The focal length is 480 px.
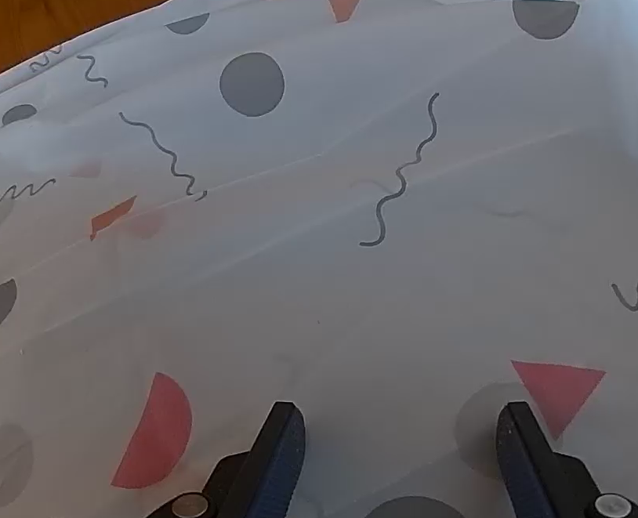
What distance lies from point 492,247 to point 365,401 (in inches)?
2.79

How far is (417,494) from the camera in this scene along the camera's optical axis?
4.25 inches

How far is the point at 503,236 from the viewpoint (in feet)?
0.528

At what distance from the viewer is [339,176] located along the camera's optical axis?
19.5 centimetres

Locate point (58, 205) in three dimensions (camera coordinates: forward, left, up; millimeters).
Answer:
(227, 138, 29)

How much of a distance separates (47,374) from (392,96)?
7.03 inches

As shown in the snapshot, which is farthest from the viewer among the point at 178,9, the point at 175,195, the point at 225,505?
the point at 178,9

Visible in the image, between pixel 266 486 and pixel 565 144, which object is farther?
pixel 565 144

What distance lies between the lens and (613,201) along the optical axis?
0.164 meters

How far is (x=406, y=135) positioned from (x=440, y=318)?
3.69 inches

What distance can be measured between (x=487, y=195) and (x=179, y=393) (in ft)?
0.426

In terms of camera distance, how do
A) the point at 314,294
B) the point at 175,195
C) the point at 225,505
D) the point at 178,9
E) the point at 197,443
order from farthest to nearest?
the point at 178,9 → the point at 175,195 → the point at 314,294 → the point at 197,443 → the point at 225,505

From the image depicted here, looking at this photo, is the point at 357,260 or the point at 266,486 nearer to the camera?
the point at 266,486

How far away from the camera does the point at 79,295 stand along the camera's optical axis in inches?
6.98

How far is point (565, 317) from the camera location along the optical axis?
0.444 feet

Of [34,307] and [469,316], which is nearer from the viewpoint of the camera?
[469,316]

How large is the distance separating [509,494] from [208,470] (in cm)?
7.9

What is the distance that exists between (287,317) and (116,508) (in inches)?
3.16

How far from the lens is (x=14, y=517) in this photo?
0.381 feet

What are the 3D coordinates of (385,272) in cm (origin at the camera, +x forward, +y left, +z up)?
(15.9, -2.2, -0.4)

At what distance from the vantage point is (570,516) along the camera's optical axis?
6.6 cm

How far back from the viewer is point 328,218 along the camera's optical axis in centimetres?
18.0

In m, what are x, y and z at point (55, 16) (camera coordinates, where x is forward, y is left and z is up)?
(0.347, 0.245, 0.216)
